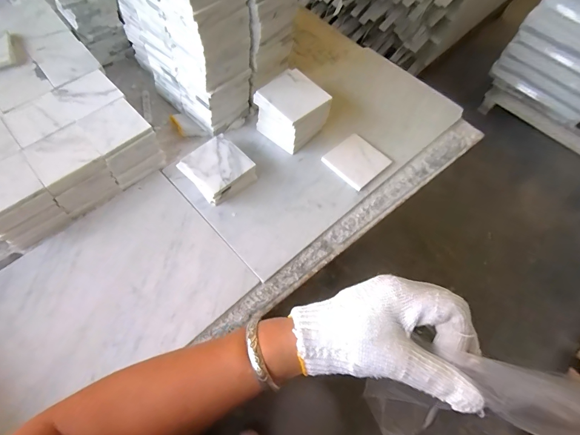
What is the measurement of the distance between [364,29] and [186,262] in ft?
4.90

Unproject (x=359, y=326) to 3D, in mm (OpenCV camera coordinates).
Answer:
(49, 80, 260)

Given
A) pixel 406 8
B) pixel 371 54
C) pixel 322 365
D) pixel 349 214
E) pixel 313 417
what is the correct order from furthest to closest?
pixel 406 8
pixel 313 417
pixel 371 54
pixel 349 214
pixel 322 365

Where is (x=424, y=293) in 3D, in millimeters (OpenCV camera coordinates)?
(97, 56, 266)

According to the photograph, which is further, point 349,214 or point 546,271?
point 546,271

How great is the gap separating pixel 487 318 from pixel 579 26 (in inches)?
46.94

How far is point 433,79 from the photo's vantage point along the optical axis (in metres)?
1.99

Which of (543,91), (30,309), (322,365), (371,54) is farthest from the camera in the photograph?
(543,91)

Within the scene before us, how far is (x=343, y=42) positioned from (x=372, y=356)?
805 millimetres

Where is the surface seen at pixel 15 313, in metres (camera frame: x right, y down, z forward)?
(-0.427, 0.150, 0.491)

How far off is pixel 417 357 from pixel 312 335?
0.244ft

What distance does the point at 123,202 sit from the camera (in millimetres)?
610

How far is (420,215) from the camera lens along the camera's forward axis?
162.3cm

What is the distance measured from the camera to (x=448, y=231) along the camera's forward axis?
1620 millimetres

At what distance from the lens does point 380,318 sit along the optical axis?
0.854 feet

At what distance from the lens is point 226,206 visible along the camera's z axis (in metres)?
0.63

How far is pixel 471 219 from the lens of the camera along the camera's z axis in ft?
5.32

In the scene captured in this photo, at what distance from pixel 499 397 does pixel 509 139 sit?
2.00 metres

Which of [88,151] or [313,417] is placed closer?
[88,151]

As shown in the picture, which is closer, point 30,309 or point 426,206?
point 30,309

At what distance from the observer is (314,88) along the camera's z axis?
629 millimetres

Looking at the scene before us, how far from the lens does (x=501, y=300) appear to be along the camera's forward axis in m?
1.58

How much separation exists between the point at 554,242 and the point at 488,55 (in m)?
0.97
